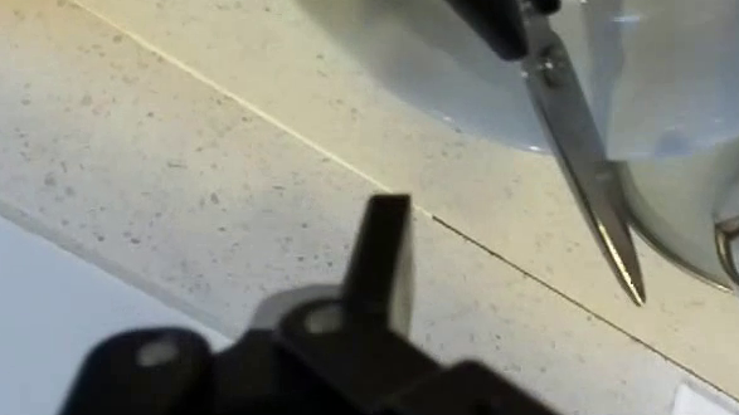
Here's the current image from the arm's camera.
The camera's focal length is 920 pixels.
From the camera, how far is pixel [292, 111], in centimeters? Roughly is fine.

approximately 46 cm

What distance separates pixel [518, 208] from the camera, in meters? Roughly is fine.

approximately 0.45 m

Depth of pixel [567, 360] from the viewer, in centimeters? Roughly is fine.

approximately 49 cm

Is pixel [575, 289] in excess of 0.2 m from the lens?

yes

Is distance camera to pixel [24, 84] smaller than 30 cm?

no

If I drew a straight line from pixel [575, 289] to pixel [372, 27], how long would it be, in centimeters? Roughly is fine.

approximately 24 cm

